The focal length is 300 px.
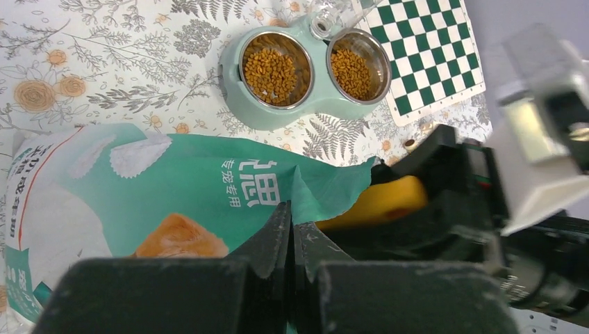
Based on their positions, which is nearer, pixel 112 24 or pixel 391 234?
pixel 391 234

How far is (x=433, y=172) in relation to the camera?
0.544 ft

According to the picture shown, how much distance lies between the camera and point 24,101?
362 mm

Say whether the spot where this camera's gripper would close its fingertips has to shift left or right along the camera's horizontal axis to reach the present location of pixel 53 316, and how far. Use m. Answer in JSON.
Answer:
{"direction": "left", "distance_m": 0.023}

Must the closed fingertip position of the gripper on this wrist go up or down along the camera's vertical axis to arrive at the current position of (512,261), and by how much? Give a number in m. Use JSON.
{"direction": "down", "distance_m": 0.027}

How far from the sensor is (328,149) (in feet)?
1.750

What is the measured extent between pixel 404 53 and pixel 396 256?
1.918 ft

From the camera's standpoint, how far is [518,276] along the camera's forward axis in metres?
0.151

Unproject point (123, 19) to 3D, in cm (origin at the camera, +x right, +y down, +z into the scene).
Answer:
(-24.1, -21.0, 41.3)

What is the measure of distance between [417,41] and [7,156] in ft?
2.365

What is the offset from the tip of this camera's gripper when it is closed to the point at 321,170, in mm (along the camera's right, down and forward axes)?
(19, -19, 45)

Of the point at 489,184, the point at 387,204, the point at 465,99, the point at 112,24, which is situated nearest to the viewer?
the point at 489,184

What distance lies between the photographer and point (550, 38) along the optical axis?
105 millimetres

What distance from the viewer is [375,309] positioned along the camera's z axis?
1.20 inches

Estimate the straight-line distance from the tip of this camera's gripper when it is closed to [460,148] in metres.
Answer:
0.093

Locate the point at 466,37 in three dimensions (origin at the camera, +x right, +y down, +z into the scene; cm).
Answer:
(40.9, -31.9, 71.0)

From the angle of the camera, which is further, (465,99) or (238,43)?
(465,99)

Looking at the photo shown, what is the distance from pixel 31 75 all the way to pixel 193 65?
0.196 metres

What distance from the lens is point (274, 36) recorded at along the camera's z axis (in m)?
0.452

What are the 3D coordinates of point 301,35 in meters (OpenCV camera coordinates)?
(0.008, -0.210, 0.466)

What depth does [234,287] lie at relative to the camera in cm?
3.4

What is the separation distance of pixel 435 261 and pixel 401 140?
1.648 feet

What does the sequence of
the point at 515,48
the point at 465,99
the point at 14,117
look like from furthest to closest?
the point at 465,99
the point at 14,117
the point at 515,48

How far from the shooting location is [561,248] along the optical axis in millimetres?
150

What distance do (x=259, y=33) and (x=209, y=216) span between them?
0.340 meters

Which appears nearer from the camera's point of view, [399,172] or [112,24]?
[399,172]

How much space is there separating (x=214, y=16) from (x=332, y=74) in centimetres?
20.6
